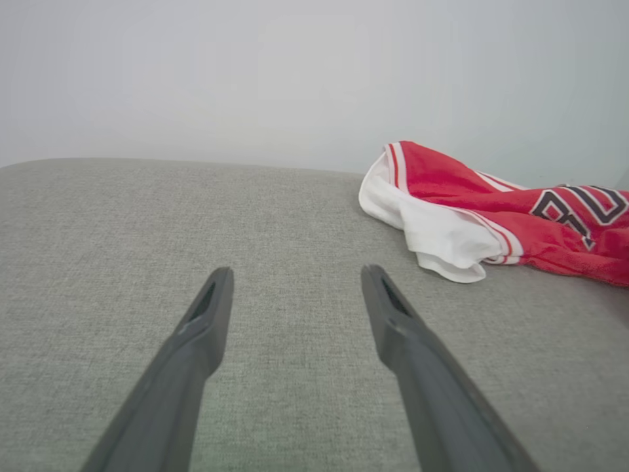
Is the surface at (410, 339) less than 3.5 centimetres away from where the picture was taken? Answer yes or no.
no

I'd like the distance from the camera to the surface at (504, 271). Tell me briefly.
Roughly 25.0 centimetres.

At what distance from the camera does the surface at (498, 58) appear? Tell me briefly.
Maybe 48.3 centimetres.

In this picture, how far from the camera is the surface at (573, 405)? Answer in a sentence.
The camera is 17.4 centimetres from the surface at (573, 405).

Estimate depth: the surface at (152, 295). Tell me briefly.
19.6 centimetres from the camera.

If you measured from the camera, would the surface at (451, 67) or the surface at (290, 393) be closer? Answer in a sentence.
The surface at (290, 393) is in front.

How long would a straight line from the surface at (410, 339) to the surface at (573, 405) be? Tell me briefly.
Best guess: 16.5 centimetres.

